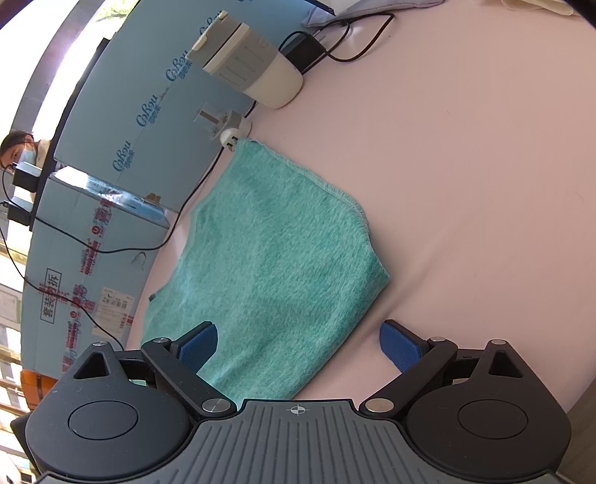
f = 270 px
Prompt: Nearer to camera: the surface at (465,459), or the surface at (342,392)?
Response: surface at (465,459)

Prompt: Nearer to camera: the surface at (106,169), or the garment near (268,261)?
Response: garment near (268,261)

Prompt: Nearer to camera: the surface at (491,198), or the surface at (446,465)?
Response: surface at (446,465)

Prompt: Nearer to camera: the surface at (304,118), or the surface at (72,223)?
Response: surface at (304,118)

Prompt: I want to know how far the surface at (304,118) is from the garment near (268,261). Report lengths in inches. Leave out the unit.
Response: 6.9

